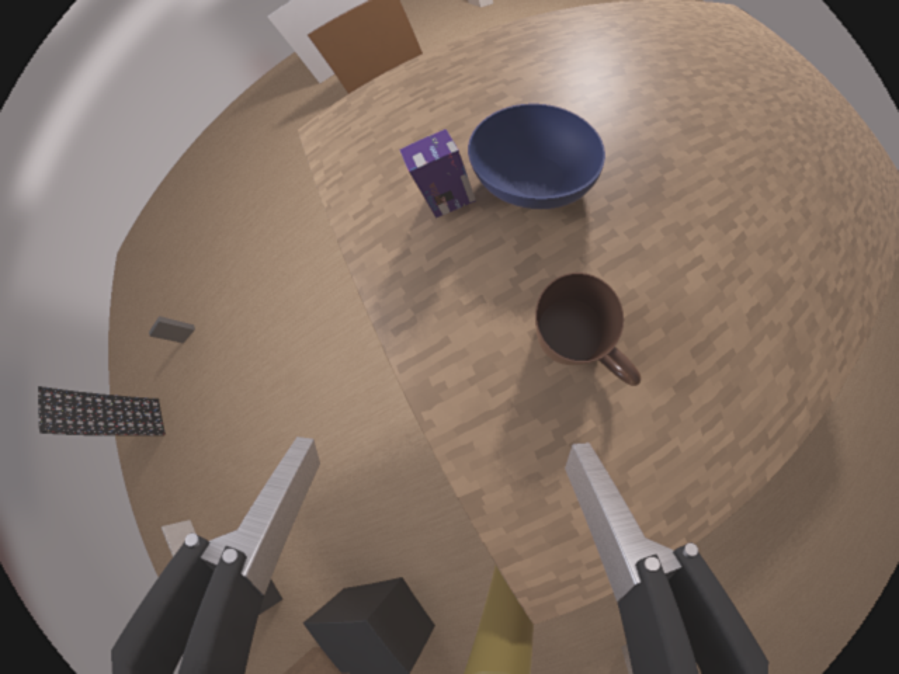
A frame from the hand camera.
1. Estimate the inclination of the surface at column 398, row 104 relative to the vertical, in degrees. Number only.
90
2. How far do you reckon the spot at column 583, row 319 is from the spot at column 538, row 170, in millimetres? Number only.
188
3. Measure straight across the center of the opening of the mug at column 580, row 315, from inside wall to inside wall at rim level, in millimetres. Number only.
71
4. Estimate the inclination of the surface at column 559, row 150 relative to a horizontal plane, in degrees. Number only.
35
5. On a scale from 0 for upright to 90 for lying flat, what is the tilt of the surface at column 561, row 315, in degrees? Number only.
90
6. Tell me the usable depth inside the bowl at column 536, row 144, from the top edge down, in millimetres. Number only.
56
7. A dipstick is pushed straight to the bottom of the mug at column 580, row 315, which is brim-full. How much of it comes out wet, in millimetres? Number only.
62
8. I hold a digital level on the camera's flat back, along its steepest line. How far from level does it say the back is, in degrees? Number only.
17
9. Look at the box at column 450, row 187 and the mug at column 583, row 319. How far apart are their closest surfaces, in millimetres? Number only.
147
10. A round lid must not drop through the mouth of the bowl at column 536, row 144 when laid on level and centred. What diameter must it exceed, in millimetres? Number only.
141
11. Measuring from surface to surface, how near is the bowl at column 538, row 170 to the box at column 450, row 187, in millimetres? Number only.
8
